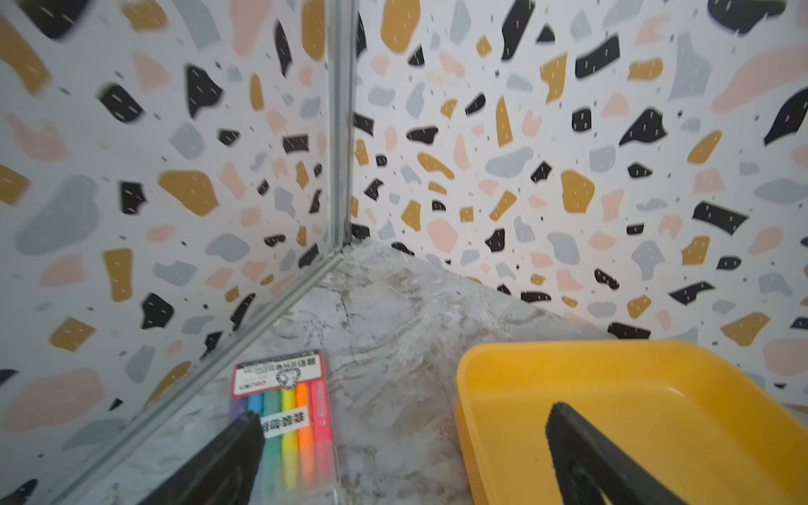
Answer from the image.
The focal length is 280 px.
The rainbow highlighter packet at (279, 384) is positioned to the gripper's left.
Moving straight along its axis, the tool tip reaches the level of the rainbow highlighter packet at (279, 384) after 5.8 in.
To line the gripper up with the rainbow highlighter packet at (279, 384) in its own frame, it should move 4.9 in left and 5.9 in down.
